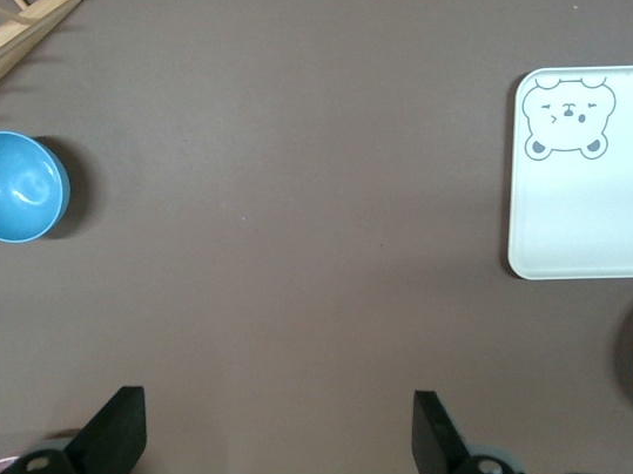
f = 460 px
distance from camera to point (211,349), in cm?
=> 62.8 cm
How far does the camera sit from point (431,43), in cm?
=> 56.6 cm
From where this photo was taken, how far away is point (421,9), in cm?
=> 56.0 cm
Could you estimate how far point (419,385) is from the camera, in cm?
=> 63.3 cm
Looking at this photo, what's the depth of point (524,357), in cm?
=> 62.7 cm
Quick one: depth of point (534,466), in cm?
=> 65.0 cm
